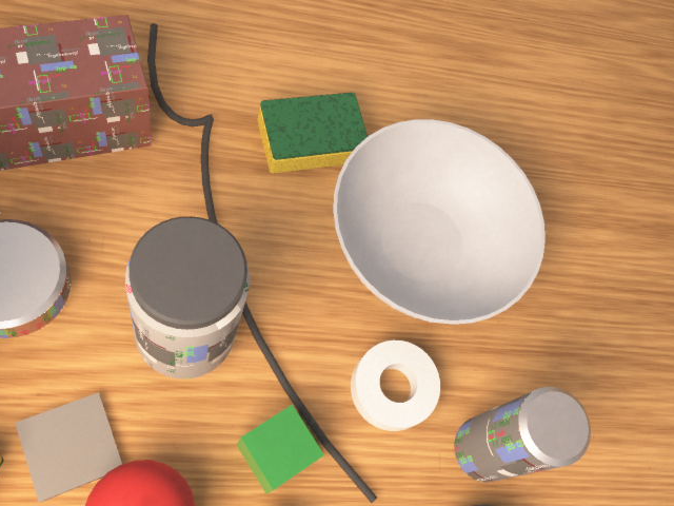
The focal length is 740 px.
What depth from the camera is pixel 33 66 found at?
1.808 feet

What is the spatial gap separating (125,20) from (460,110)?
0.325 m

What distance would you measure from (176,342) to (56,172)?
23.2cm

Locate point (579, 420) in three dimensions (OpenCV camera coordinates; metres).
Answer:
(0.164, 0.113, 0.489)

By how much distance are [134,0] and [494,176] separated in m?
0.372

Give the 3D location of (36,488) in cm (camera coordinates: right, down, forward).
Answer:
(-21.0, 16.4, 52.6)

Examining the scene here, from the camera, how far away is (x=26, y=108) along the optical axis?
54.3cm

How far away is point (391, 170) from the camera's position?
2.173ft

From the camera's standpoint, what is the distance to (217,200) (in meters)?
0.640

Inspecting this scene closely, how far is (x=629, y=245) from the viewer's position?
0.710 m

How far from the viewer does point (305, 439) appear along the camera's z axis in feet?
1.766

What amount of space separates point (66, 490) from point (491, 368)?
0.347 m

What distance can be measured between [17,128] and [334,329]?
11.39 inches

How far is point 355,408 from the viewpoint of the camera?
0.598 metres

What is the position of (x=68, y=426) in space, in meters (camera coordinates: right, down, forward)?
(-0.194, 0.126, 0.545)

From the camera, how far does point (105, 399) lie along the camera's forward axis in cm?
56.3

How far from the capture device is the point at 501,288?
0.627m

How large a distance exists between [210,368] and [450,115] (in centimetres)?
34.3
